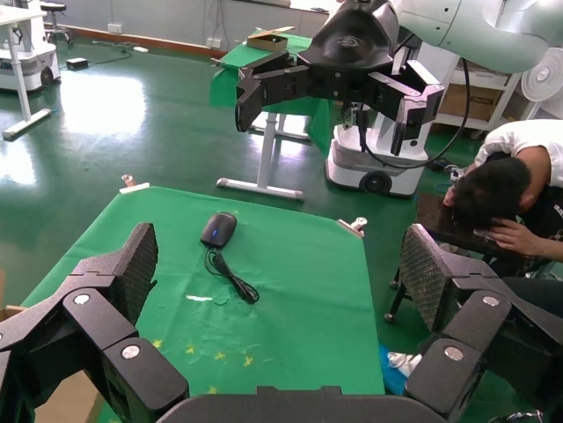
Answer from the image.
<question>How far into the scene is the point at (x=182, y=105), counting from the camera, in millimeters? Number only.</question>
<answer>3377</answer>
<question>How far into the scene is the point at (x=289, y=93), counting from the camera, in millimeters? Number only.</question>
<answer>332</answer>
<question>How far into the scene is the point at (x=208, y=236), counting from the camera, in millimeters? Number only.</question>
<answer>831</answer>
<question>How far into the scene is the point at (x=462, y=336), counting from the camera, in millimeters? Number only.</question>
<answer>93</answer>
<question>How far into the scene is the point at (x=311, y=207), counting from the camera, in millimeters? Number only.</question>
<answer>2368</answer>
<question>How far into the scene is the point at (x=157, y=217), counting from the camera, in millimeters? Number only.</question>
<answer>886</answer>
